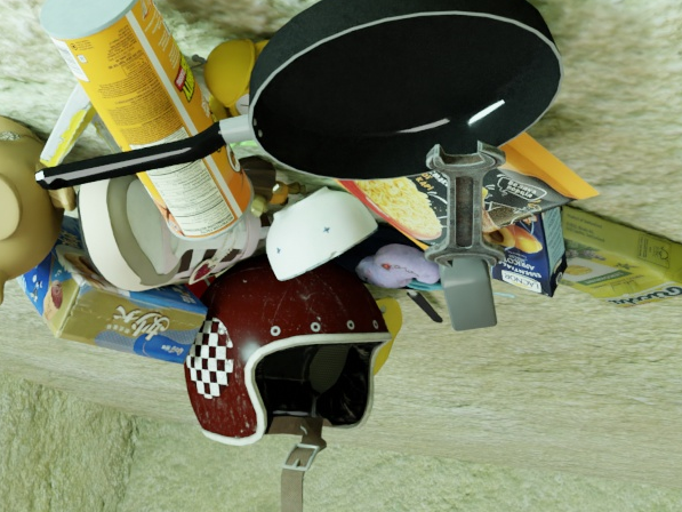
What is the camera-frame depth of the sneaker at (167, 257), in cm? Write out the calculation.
Edges: (84, 245), (258, 216)
Actual size parallel to the image plane ≈ 17.5 cm
Apparent size = √((258 - 84)² + (245 - 216)²) = 176 px
Focal length ≈ 1050 px
Depth = focal length · actual size / apparent size = 1050 · 17.5 / 176 = 104.4 cm
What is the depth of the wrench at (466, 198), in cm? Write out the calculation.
Edges: (491, 145), (488, 268)
Actual size parallel to the image plane ≈ 9.6 cm
Apparent size = √((491 - 488)² + (268 - 145)²) = 123 px
Depth = focal length · actual size / apparent size = 1050 · 9.6 / 123 = 82.0 cm
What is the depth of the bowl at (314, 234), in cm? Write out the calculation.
Edges: (268, 261), (368, 209)
Actual size parallel to the image plane ≈ 11.1 cm
Apparent size = √((368 - 268)² + (261 - 209)²) = 113 px
Depth = focal length · actual size / apparent size = 1050 · 11.1 / 113 = 103.1 cm
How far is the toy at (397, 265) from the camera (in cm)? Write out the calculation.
Edges: (355, 267), (439, 267)
Actual size parallel to the image plane ≈ 9.1 cm
Apparent size = 439 - 355 = 84 px
Depth = focal length · actual size / apparent size = 1050 · 9.1 / 84 = 113.8 cm
